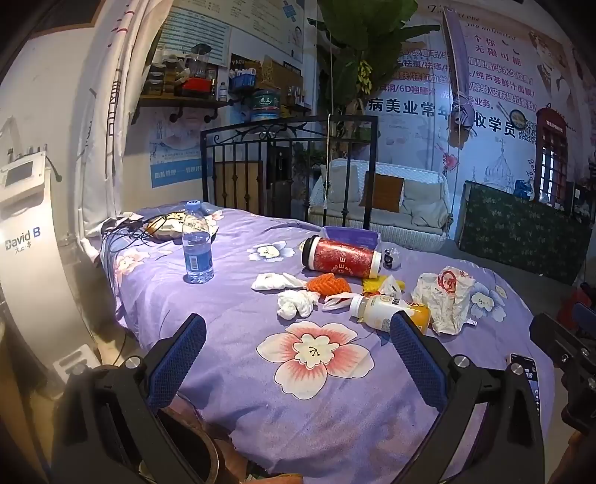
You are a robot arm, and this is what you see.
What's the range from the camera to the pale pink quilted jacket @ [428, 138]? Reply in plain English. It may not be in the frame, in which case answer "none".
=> none
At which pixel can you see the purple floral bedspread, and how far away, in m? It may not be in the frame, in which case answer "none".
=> [224, 328], 0.342 meters
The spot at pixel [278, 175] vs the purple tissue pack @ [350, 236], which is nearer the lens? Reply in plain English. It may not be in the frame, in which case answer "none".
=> Should be the purple tissue pack @ [350, 236].
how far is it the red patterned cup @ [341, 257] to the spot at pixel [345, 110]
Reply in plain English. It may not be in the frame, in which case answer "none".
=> roughly 2.142 meters
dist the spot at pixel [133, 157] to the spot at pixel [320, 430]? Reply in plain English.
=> My estimate is 1.566 meters.
